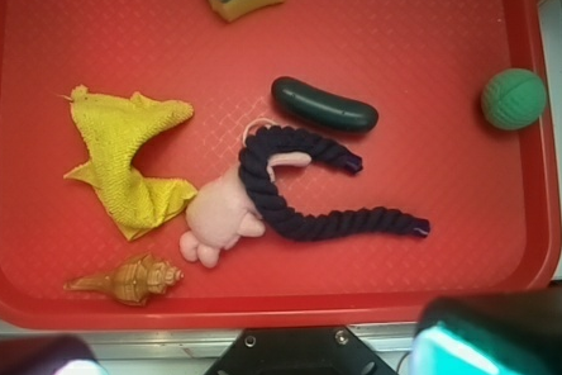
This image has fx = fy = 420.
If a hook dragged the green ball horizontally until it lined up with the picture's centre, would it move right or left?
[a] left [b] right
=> a
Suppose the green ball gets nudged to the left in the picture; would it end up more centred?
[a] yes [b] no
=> a
